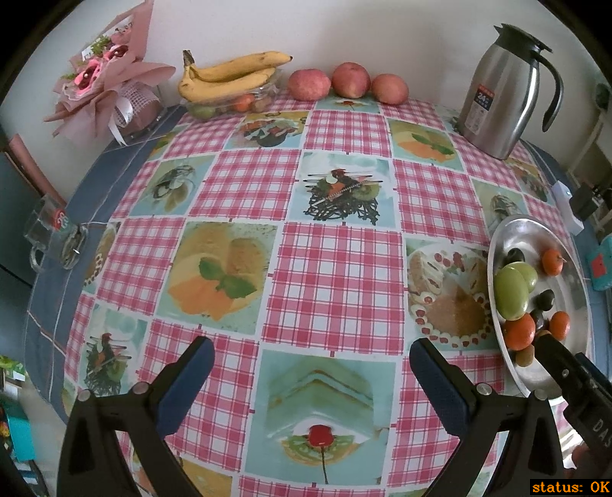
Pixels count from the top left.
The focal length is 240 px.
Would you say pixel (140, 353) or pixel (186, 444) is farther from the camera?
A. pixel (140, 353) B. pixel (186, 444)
A. pixel (140, 353)

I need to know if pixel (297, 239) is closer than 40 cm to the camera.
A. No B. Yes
B. Yes

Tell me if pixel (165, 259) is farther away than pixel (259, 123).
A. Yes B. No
B. No

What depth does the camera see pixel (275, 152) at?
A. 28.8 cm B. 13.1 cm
A. 28.8 cm

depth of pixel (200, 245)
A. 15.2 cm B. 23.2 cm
B. 23.2 cm

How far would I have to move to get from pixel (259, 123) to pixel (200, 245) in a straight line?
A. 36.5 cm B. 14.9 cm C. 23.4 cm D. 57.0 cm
C. 23.4 cm

